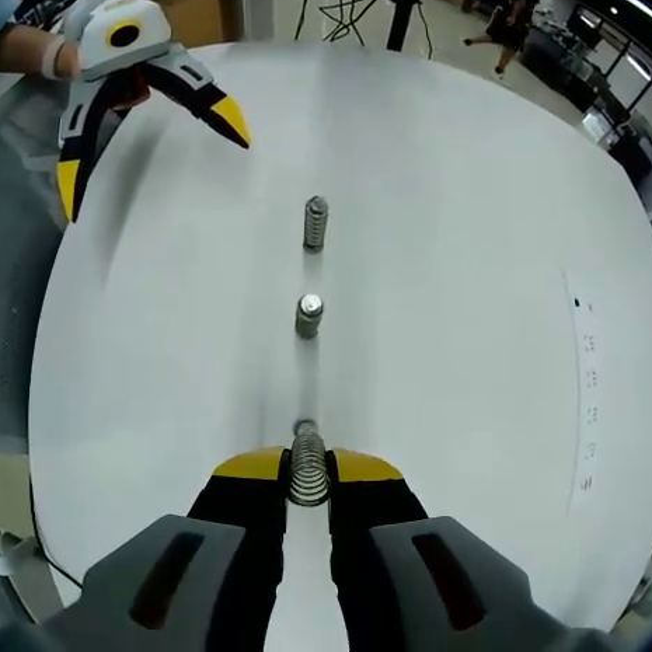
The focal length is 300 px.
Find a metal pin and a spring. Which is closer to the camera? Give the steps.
Metal pin: at (310, 307), depth: about 16.0 cm
Spring: at (310, 484), depth: about 9.3 cm
Comparison: 9.3 < 16.0
Answer: spring
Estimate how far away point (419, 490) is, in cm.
18.8
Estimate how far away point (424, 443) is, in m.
0.197
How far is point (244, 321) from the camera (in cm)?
21.7
